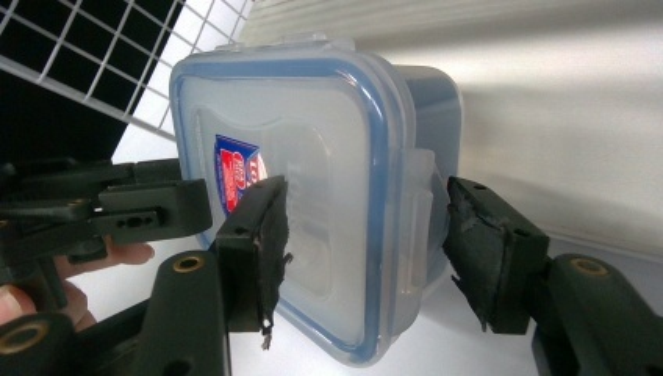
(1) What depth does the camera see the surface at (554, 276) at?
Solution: 67mm
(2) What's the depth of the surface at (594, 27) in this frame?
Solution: 128mm
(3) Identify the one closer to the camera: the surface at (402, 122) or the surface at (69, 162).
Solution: The surface at (402, 122)
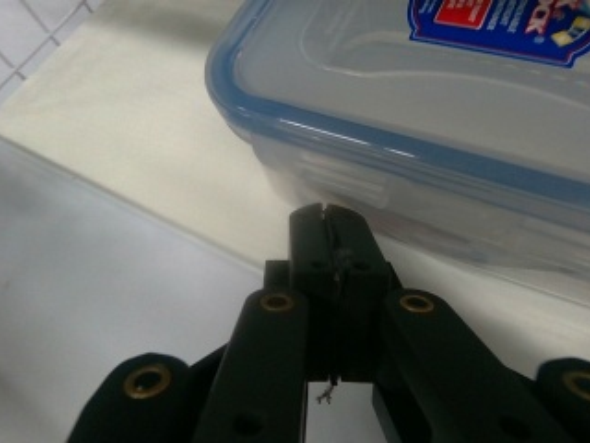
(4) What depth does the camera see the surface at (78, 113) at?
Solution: 167mm
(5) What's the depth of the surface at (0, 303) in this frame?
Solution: 146mm
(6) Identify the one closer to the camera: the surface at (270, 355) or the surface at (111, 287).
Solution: The surface at (270, 355)
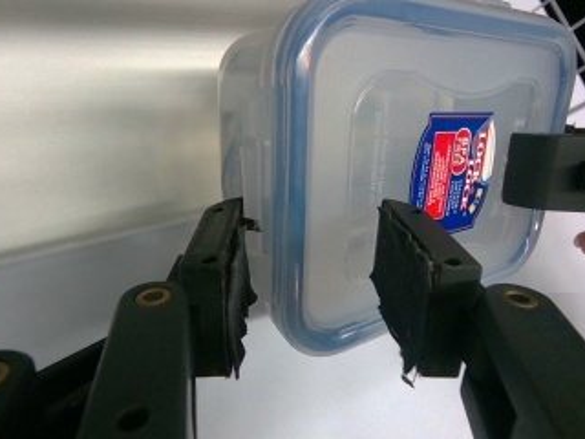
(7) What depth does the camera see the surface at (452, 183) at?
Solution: 129mm
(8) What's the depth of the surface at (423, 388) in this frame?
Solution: 190mm
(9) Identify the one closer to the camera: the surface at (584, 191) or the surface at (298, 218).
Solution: The surface at (298, 218)
